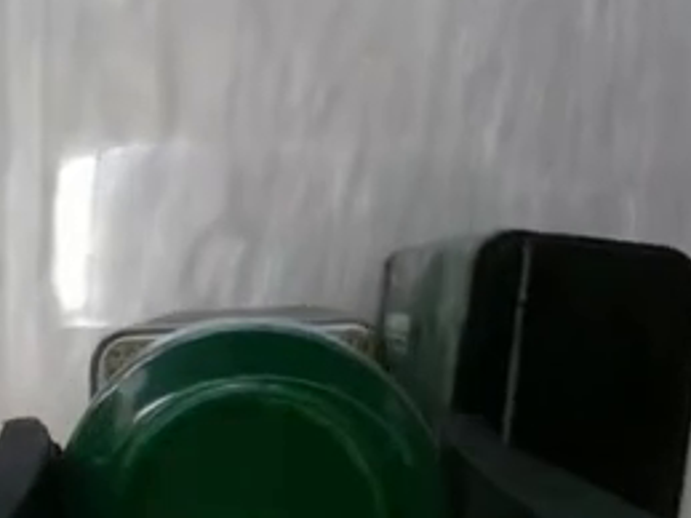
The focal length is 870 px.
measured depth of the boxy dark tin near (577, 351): 0.124 metres
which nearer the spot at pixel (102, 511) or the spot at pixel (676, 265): the spot at pixel (102, 511)
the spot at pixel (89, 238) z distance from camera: 0.197 metres
